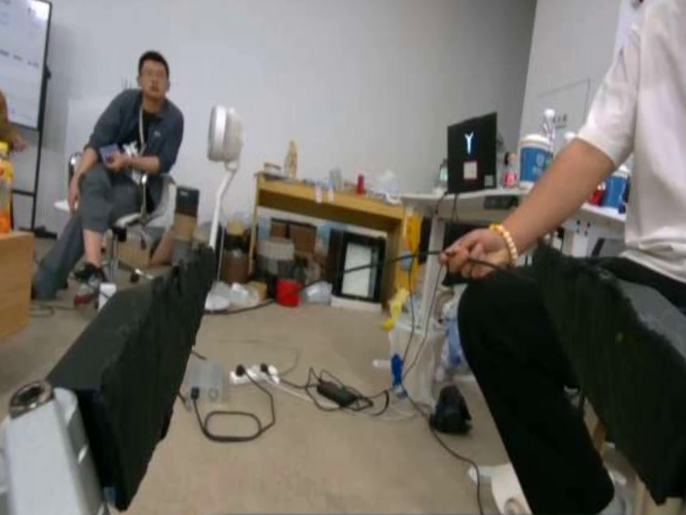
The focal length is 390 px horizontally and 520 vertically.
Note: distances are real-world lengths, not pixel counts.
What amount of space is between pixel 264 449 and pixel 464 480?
64.5cm

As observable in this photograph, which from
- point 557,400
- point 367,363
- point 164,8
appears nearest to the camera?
point 557,400

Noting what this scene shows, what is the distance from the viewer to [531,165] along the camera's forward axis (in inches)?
47.22

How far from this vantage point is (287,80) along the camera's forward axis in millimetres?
4168

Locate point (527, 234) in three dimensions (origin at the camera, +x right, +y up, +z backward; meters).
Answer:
(0.356, 0.034, -0.749)

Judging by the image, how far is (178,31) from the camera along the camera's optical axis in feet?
12.703

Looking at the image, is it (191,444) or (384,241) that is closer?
(191,444)

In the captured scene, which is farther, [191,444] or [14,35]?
[14,35]

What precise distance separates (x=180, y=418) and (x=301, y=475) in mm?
455

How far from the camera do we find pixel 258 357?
1912 mm

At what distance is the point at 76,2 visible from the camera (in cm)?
364.2

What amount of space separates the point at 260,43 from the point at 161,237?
1.809 metres

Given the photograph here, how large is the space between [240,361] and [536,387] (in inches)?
55.34

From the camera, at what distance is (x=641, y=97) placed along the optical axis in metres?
0.743

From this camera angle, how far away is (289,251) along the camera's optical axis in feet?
11.167

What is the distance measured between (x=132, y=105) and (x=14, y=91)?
1.857m

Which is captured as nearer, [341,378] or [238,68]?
[341,378]

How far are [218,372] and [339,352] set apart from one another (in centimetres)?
82.4

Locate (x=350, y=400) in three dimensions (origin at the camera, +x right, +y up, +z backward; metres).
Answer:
(0.034, -0.443, -1.620)

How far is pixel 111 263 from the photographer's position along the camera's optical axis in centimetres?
251.5

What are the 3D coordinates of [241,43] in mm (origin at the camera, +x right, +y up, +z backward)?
(-1032, 1649, -4026)

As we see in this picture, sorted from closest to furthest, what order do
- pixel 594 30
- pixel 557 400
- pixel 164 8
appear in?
pixel 557 400
pixel 594 30
pixel 164 8

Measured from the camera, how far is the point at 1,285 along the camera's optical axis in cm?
116.1
